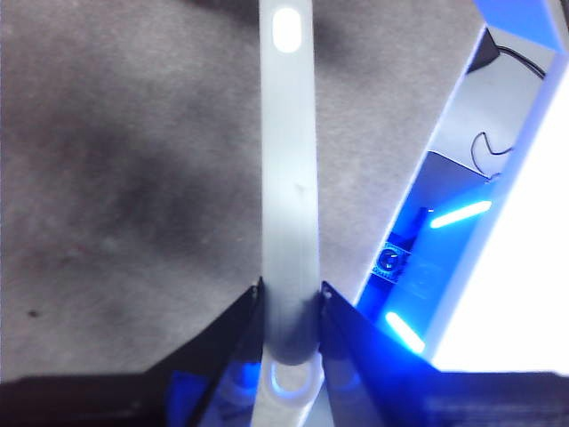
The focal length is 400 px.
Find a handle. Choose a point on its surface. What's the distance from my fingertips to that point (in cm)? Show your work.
Where the fingertips would meet: at (291, 295), depth: about 13.3 cm
Handle: at (289, 223), depth: about 11.7 cm
Ahead = object depth - fingertip depth = 11.7 - 13.3 = -1.6 cm
Right of the fingertips: about -0.1 cm
Down from the fingertips: about -2.4 cm
Straight-line distance = sqrt(ahead^2 + right^2 + down^2) = sqrt((-1.6)^2 + (-0.1)^2 + (-2.4)^2) = 2.9 cm
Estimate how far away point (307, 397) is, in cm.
12.5
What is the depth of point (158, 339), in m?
0.22
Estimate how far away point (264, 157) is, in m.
0.12
